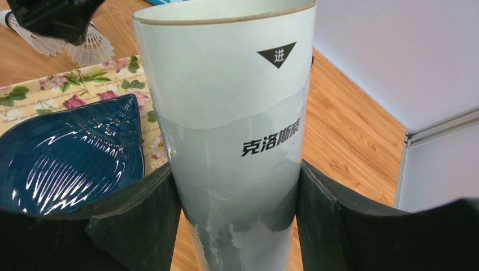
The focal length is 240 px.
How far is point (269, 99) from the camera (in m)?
0.077
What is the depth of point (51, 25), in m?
0.240
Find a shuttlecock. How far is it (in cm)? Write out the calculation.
Location: (94, 53)
Edge pixels: (77, 62), (105, 37)
Apparent size = sqrt((105 - 77)**2 + (62 - 37)**2) = 38 px
True size ~ 5.9 cm
Distance from the camera = focal length * true size / apparent size = 240 * 5.9 / 38 = 37.3 cm
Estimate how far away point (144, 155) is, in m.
0.360
